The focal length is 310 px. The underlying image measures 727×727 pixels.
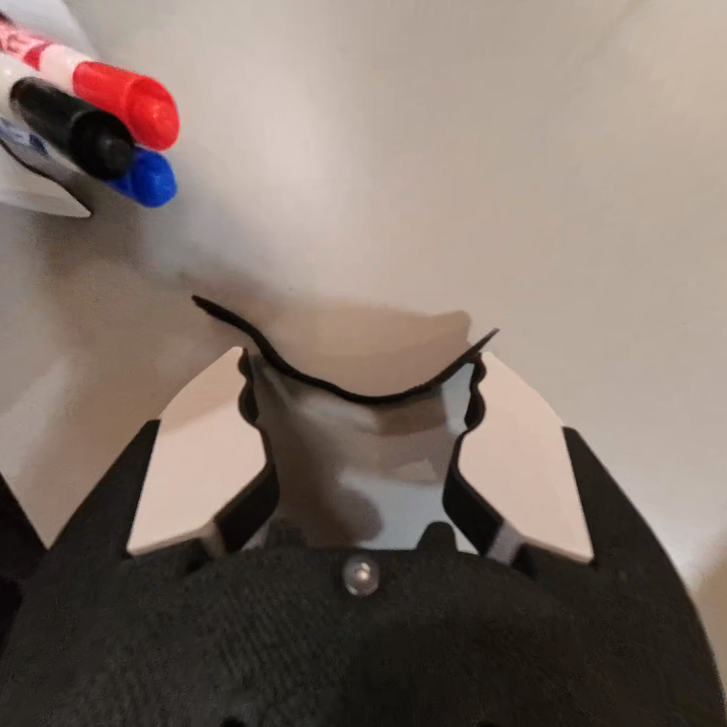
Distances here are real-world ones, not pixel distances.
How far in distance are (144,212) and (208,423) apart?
0.137m

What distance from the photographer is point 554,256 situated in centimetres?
14.5

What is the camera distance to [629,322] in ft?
0.464

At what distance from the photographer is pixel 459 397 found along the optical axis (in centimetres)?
14.3

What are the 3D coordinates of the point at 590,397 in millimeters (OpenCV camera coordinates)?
(104, 16, 140)

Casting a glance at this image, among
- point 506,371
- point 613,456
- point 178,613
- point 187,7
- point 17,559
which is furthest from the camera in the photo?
point 17,559

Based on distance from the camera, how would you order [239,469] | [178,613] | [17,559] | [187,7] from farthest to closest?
[17,559]
[187,7]
[239,469]
[178,613]

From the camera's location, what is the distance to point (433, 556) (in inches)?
2.08

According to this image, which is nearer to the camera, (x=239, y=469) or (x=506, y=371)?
(x=239, y=469)

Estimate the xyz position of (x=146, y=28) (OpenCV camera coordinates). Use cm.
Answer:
(-11.6, -17.9, 16.3)

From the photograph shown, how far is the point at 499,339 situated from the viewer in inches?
5.67

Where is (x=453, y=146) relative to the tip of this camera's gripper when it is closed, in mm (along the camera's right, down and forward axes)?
(45, -101, 5)

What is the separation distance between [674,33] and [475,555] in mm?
254

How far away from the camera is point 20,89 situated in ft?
0.268

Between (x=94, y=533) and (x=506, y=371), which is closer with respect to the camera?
(x=94, y=533)

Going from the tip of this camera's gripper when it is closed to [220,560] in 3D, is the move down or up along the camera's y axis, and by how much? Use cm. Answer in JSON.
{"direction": "down", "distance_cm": 4.0}

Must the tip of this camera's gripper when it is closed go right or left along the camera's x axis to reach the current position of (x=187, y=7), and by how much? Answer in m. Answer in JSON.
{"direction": "left", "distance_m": 0.094}

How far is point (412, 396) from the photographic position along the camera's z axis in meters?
0.144

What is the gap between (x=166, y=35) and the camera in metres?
0.162

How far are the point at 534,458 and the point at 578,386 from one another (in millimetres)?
86

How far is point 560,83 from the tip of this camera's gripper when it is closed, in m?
0.164

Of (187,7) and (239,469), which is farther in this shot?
(187,7)

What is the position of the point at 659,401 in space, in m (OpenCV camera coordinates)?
(0.134, 0.017, 0.138)

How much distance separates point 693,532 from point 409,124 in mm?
230

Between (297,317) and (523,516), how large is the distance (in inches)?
4.75

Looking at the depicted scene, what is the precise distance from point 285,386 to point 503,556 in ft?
0.363

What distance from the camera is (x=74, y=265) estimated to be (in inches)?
6.13
